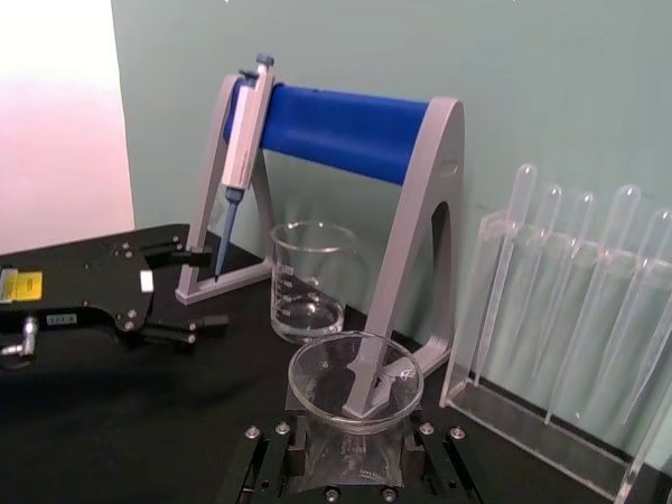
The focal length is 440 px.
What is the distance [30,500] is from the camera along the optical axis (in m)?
0.294

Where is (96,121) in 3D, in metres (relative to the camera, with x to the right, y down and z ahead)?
(-0.507, -0.277, 0.924)

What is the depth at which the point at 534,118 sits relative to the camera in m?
0.378

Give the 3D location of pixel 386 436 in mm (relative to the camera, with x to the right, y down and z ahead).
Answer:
(16, 59, 140)

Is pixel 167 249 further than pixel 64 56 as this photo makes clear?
No

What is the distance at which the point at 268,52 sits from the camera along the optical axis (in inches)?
23.39

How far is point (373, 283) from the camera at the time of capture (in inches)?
21.96

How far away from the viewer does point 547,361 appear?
41.6 cm

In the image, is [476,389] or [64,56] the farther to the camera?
[64,56]

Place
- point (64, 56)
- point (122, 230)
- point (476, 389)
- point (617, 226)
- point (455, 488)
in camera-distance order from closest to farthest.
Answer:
point (455, 488)
point (617, 226)
point (476, 389)
point (64, 56)
point (122, 230)

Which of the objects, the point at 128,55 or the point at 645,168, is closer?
the point at 645,168

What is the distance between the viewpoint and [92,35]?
2.841 ft

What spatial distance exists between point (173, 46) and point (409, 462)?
808 mm

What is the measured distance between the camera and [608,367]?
14.88 inches

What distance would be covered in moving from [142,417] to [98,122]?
0.774 meters

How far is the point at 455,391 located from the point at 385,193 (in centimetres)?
22.8

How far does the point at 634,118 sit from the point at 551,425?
0.873 ft

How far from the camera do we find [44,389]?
1.281 ft

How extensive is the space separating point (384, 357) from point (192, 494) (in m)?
0.231

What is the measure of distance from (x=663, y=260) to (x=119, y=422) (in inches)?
16.99

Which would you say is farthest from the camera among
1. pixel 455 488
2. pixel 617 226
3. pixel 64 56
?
pixel 64 56

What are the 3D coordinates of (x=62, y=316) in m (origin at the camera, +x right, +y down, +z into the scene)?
(-0.186, 0.044, 0.294)

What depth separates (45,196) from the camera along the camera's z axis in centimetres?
90.8
